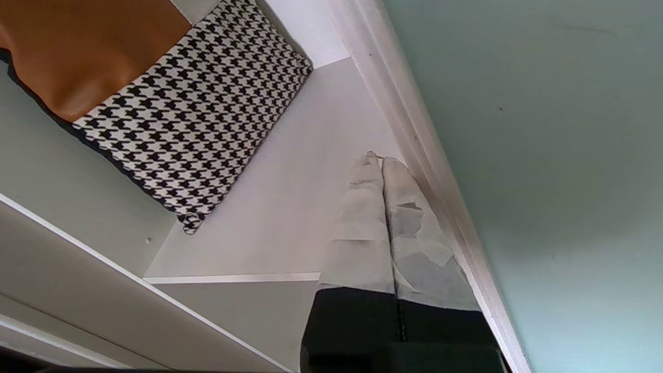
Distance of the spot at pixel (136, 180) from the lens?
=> About 49.6 centimetres
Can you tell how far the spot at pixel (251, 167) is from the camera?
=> About 58.0 centimetres
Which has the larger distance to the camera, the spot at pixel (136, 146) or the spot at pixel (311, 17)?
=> The spot at pixel (311, 17)
